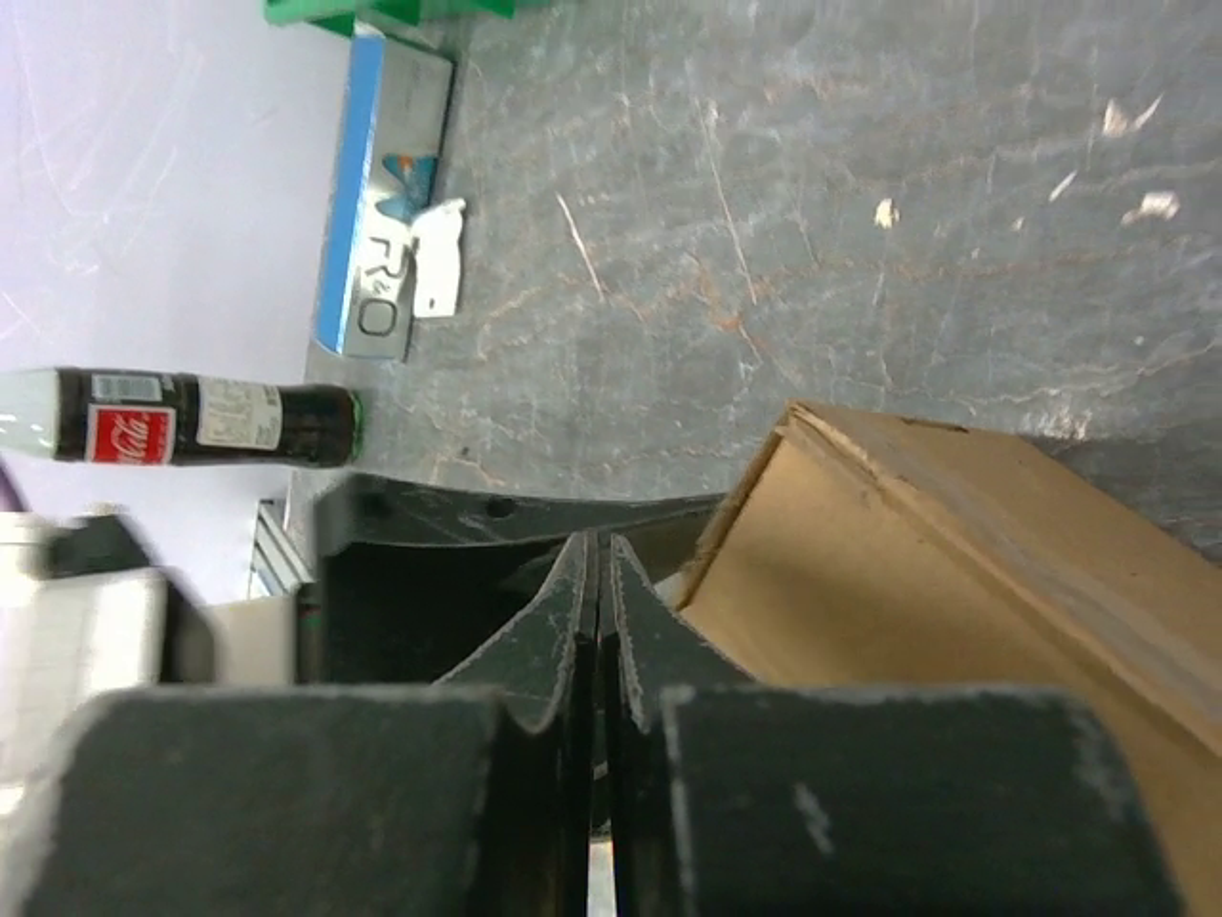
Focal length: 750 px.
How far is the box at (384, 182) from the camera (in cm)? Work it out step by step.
Actual size ≈ 18.5 cm
Opposite edges: (362, 355), (403, 43)
Apparent size = √((403 − 362)² + (355 − 43)²) = 315 px
Distance = focal length × actual size ÷ apparent size = 750 × 18.5 ÷ 315 = 44.0 cm
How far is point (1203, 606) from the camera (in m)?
0.132
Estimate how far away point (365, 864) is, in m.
0.029
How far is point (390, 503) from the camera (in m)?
0.190
